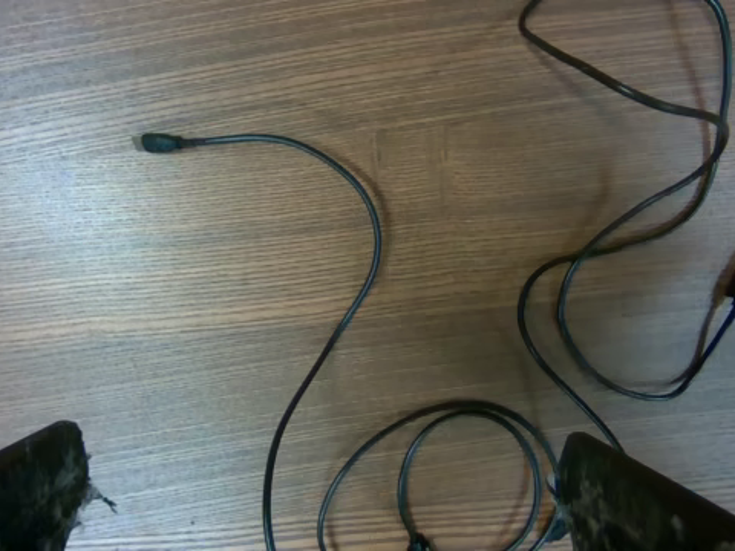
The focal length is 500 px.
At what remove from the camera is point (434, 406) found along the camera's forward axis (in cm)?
29.2

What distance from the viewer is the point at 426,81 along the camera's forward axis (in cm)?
26.3

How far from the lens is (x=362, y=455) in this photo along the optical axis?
0.292m

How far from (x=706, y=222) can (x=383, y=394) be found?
0.207 metres

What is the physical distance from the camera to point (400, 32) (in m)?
0.258

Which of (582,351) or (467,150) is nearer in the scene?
(467,150)

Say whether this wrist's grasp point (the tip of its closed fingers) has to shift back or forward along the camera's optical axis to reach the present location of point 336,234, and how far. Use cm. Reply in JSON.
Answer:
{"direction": "forward", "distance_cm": 17.5}

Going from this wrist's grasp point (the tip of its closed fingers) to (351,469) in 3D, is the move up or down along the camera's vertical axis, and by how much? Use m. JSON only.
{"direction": "down", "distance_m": 0.081}

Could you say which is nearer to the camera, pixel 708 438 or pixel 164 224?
pixel 164 224

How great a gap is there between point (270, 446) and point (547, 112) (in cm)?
24.1

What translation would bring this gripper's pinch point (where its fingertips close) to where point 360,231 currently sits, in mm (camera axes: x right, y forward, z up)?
(4, 177, 58)

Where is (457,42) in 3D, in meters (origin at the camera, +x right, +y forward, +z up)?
(0.046, 0.262, 0.121)

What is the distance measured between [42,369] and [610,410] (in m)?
0.330

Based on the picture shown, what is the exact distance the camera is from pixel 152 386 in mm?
271

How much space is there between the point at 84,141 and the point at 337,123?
5.20 inches

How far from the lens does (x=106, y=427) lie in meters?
0.272

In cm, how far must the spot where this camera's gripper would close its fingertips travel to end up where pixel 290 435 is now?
20.3

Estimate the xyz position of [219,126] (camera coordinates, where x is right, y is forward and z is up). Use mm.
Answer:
(-77, 254, 78)

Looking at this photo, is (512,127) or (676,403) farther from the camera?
(676,403)

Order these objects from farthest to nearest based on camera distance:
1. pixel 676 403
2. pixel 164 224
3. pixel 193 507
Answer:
pixel 676 403, pixel 193 507, pixel 164 224

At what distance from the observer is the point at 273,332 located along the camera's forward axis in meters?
0.275

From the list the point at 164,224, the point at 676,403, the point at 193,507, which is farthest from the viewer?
the point at 676,403

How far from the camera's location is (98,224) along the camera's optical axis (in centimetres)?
25.4

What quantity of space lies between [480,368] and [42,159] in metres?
0.264

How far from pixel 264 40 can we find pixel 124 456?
9.57 inches

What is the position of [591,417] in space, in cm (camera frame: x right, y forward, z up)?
(13.2, 30.4, -8.4)

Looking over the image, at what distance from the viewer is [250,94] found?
0.832 ft
